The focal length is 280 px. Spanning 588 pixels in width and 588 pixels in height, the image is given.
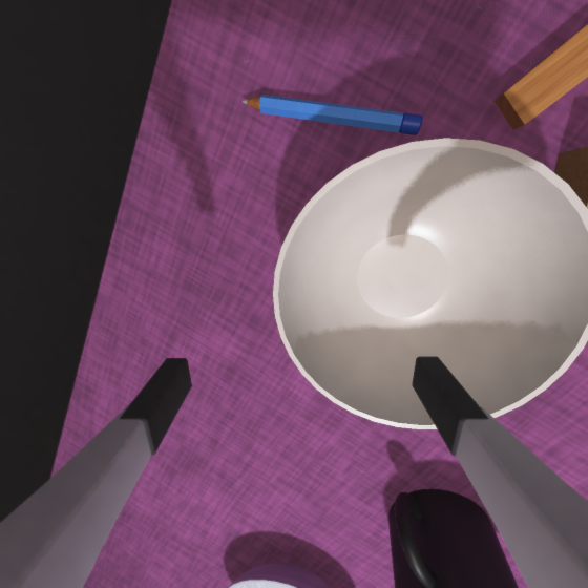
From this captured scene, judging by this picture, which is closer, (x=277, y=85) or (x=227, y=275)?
(x=277, y=85)

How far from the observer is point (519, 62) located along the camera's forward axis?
0.148 m

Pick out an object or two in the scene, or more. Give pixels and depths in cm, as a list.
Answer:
- mug (445, 543): 20.5 cm
- pencil (337, 113): 16.5 cm
- bowl (435, 278): 18.7 cm
- block (546, 81): 14.0 cm

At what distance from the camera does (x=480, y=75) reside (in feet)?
0.503

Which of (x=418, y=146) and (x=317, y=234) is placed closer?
(x=418, y=146)

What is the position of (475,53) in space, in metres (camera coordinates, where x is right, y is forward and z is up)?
(0.098, 0.151, 0.130)

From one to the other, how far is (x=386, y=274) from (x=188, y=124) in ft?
0.569

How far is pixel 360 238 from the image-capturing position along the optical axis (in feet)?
0.614

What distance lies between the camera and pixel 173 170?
0.207 metres

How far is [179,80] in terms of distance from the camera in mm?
187

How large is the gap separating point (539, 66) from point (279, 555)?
469 millimetres

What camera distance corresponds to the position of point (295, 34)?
0.166 m

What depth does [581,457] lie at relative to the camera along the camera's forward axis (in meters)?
0.206

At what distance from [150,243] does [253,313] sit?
0.338 ft

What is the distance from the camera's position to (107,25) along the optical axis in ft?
1.369

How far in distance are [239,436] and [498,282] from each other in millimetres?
252

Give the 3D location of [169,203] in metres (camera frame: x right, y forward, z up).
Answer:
(-0.096, 0.216, 0.070)

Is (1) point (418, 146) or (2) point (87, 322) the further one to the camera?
(2) point (87, 322)
